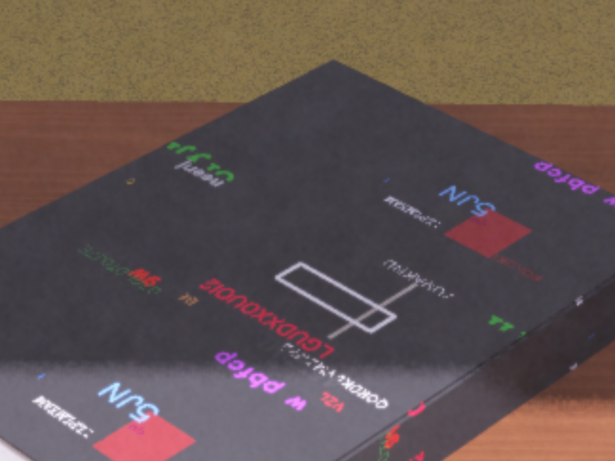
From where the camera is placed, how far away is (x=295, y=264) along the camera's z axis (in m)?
0.577

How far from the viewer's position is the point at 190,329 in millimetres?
552

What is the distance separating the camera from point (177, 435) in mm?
518

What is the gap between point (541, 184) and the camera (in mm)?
612

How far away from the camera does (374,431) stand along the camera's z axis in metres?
0.522

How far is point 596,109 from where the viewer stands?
0.691m

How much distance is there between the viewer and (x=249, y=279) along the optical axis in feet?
1.872

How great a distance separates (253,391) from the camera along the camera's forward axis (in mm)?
532
